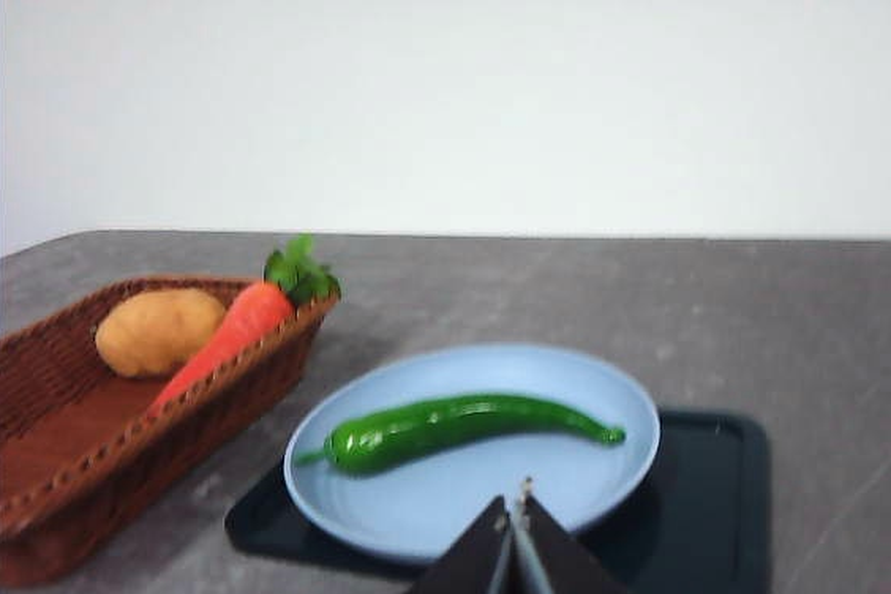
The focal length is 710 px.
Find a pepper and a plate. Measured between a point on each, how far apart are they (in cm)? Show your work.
Pepper: pixel (460, 425), depth ~ 40.1 cm
Plate: pixel (454, 506), depth ~ 36.6 cm
Difference in the image plane ~ 3.9 cm
Depth difference = 40.1 - 36.6 = 3.5 cm
Total distance = sqrt(difference in the image plane**2 + depth difference**2) = sqrt(3.9**2 + 3.5**2) = 5.2 cm
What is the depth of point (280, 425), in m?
0.465
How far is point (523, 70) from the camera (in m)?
0.705
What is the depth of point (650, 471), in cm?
38.4
